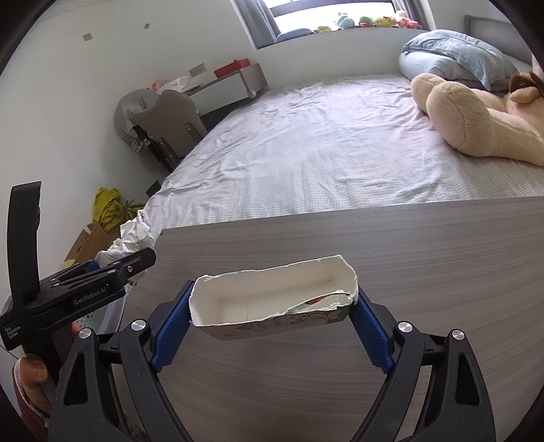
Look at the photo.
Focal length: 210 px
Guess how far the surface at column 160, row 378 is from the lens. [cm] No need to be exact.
16 cm

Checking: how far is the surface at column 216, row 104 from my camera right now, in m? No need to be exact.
1.21 m

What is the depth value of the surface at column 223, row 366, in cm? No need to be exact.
16 cm

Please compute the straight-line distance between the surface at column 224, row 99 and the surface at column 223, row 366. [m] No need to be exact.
1.44 m

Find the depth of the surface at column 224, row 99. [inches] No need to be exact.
46 in

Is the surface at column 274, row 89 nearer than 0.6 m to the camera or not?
No

